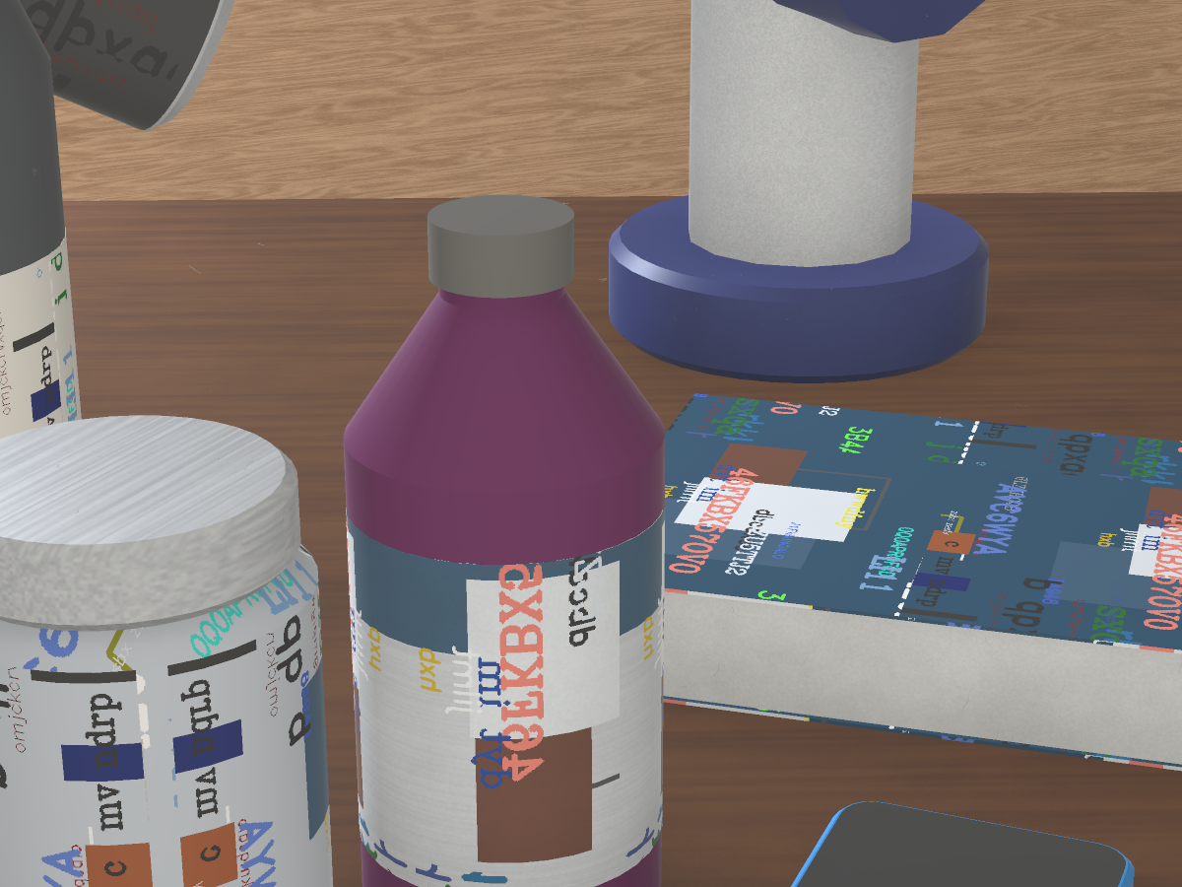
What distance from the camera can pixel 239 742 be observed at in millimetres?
400

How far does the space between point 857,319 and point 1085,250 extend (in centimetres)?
19.7

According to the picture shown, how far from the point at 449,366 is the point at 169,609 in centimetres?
12.0

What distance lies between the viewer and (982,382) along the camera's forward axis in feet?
2.83

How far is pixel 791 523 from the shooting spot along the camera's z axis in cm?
66.3

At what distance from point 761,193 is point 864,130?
4.2 centimetres

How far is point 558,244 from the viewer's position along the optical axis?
1.615ft

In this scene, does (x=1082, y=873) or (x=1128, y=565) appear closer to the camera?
(x=1082, y=873)

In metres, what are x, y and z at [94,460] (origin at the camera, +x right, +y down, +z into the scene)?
(-0.084, 0.003, 0.416)

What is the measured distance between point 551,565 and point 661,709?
5.8 centimetres

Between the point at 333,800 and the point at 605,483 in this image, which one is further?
the point at 333,800

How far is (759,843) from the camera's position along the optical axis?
22.45 inches

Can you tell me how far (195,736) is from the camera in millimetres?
395

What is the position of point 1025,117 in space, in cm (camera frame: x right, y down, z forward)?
(74.7, -55.9, 420.4)

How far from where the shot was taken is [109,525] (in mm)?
390

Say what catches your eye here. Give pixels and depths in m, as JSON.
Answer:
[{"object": "bottle", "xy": [506, 579], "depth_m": 0.492}]

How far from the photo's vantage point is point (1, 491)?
0.40 m
